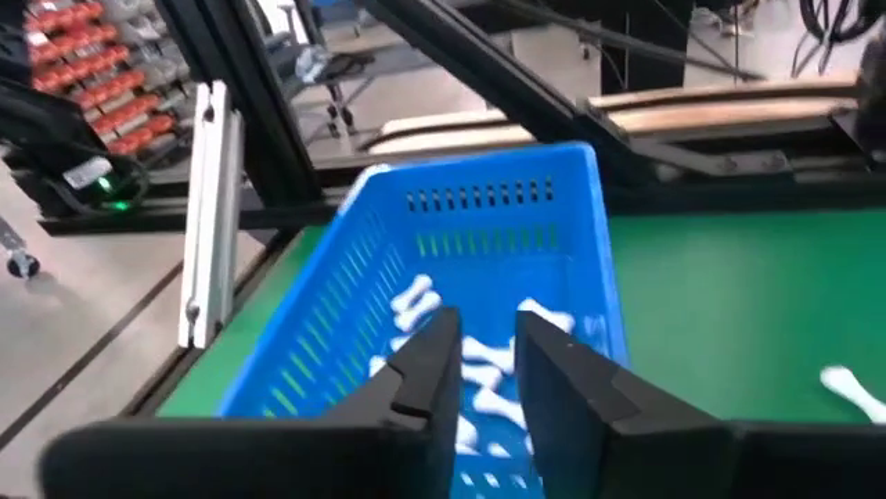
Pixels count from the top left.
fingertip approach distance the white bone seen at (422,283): 4.5 inches
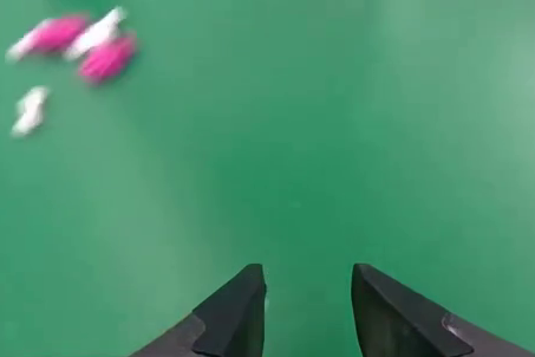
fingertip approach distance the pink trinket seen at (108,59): 6.3 inches
